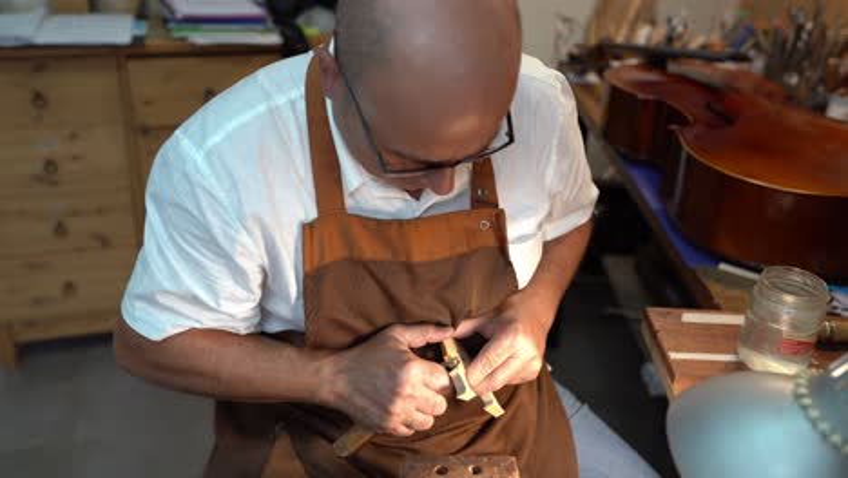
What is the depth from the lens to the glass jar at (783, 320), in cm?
98.0
